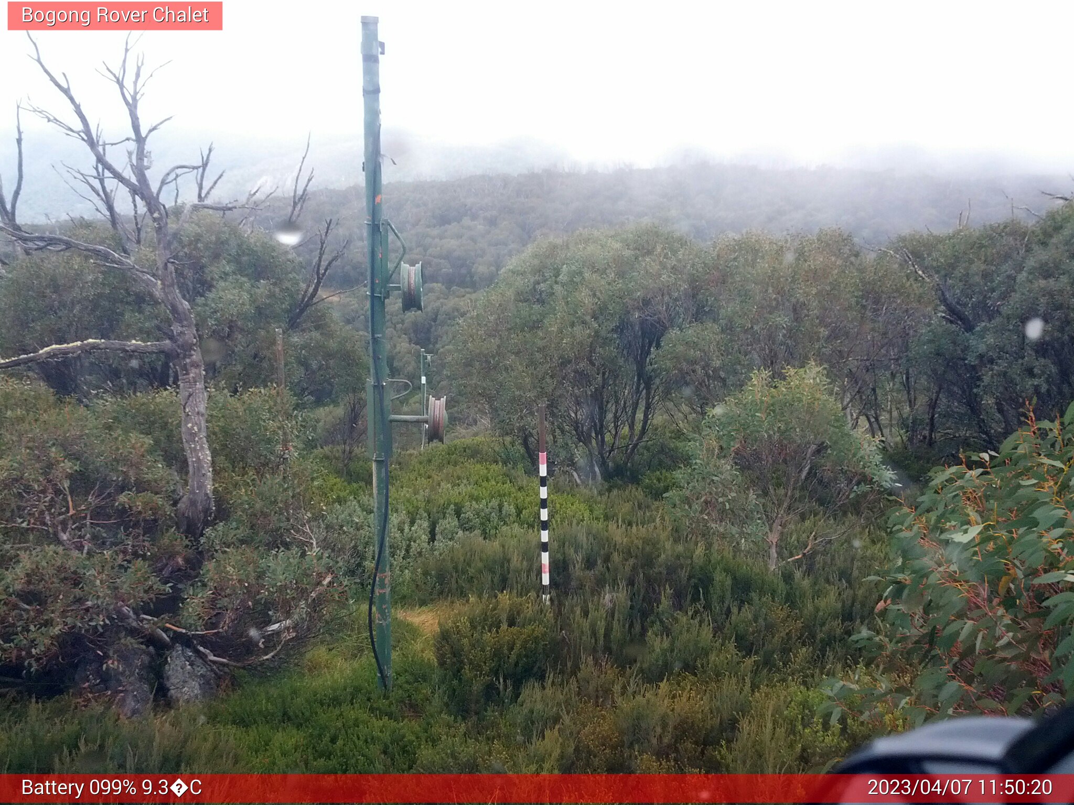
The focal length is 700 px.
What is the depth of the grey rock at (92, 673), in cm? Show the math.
Endpoints: (94, 653), (94, 694)
True size ~ 33.9 cm
Apparent size = 694 - 653 = 41 px
Depth = focal length * true size / apparent size = 700 * 33.9 / 41 = 578.8 cm
